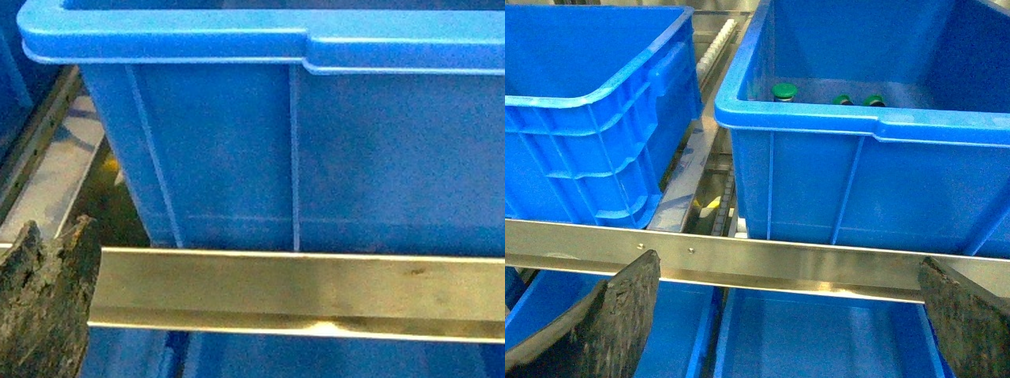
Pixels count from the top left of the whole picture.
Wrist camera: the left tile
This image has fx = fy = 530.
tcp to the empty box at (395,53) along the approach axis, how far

Looks like 0.092 m.

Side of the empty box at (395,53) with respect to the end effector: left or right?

Hmm, right.

